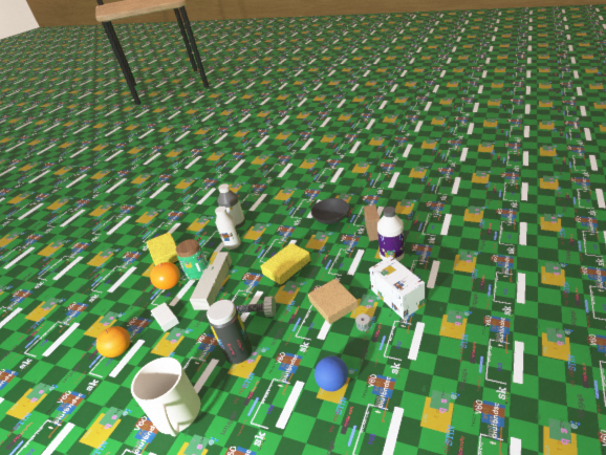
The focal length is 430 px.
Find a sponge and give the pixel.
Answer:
(285, 264)

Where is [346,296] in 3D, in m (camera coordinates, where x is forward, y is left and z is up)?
(1.030, -0.106, -0.165)

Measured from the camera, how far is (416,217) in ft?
4.127

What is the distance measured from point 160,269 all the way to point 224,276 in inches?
6.38

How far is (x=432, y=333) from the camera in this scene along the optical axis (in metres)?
0.930

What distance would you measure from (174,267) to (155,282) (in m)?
0.058

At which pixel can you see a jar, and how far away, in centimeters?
(230, 331), 90.2 centimeters

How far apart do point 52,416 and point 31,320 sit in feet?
1.133

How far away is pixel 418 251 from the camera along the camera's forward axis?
1.143 meters

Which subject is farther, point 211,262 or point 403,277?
point 211,262

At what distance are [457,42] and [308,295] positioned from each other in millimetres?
2184

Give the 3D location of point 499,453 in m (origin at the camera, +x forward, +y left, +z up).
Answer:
(0.716, -0.338, -0.388)

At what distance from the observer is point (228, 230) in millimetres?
1253

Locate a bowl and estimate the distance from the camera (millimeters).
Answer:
(329, 211), 1352 millimeters

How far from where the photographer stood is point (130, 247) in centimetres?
138.8

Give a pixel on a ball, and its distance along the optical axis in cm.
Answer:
(331, 373), 83.4 cm

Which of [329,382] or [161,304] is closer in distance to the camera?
[329,382]

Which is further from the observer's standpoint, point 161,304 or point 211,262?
point 211,262

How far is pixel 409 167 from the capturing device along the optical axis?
58.55 inches

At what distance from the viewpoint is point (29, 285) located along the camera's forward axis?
4.349ft

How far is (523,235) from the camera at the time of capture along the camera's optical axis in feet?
3.661
